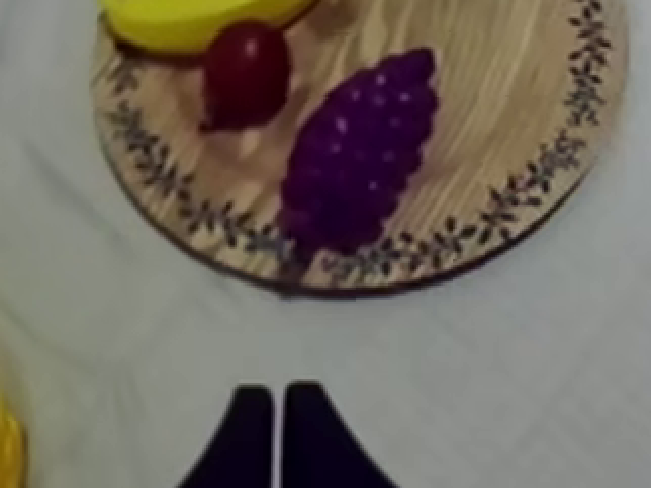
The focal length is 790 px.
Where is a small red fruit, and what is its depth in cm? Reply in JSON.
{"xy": [247, 61], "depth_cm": 41.9}
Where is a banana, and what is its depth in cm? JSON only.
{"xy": [166, 21], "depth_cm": 45.4}
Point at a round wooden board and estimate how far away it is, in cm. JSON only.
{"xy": [520, 21], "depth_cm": 43.4}
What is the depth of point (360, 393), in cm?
38.5
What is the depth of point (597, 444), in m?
0.343
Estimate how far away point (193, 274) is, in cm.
43.2
